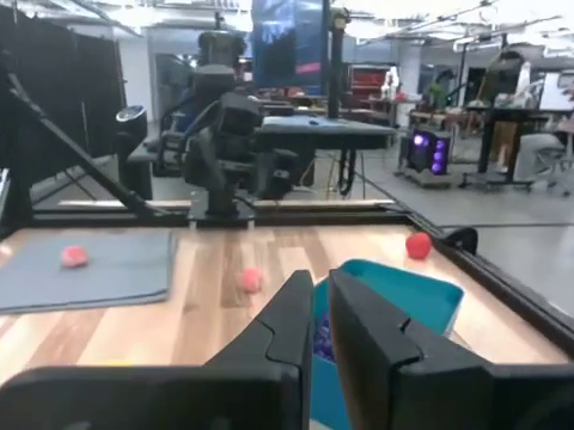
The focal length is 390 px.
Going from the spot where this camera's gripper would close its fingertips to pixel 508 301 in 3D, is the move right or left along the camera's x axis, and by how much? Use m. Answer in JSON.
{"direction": "right", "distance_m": 0.273}

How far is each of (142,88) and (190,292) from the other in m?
4.32

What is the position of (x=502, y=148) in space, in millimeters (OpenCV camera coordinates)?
(2535, -780, 4558)

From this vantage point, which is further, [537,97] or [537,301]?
[537,97]

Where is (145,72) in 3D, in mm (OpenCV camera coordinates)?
(-1559, -1570, 4223)

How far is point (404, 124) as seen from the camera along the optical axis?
4.92m

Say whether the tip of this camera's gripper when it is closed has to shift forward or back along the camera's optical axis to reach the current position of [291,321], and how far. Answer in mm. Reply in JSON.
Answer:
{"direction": "back", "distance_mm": 37}

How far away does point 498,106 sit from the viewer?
4.41m

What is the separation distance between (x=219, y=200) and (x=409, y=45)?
4686 mm

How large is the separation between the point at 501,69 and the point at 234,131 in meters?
4.82

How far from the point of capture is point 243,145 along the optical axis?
20.05 inches

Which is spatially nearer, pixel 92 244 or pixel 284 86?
pixel 92 244

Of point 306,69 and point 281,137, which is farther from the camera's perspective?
point 281,137

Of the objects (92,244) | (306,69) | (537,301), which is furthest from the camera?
(306,69)

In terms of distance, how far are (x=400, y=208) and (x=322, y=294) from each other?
19.46 inches

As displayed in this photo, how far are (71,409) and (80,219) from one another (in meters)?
0.75

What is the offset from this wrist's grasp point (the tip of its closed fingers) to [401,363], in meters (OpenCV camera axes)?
(0.009, 0.004, -0.048)

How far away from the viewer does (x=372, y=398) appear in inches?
2.95

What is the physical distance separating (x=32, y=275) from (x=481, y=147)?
16.432 feet

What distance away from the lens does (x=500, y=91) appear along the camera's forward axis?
4.42 m

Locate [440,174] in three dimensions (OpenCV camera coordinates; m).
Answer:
(1.819, -0.474, 4.604)

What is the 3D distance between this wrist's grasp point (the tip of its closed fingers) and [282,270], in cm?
46.2

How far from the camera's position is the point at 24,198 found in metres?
0.67

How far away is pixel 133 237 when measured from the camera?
654mm

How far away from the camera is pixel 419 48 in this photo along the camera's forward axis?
15.232 ft

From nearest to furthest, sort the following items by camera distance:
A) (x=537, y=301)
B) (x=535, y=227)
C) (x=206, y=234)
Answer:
(x=537, y=301)
(x=206, y=234)
(x=535, y=227)

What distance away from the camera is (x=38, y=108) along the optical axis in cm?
63.9
